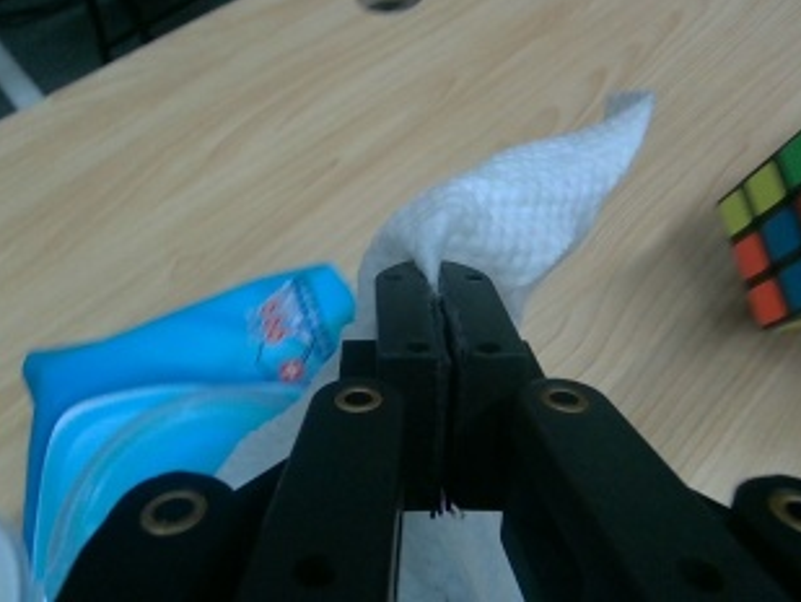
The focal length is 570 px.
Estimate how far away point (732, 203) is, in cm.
21.6
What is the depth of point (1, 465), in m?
0.236
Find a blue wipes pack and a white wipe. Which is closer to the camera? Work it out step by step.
Blue wipes pack: pixel (154, 369), depth ≈ 17.6 cm
White wipe: pixel (519, 214), depth ≈ 11.1 cm
Compare the depths: 11.1 < 17.6
Closer: white wipe
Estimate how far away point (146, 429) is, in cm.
16.2
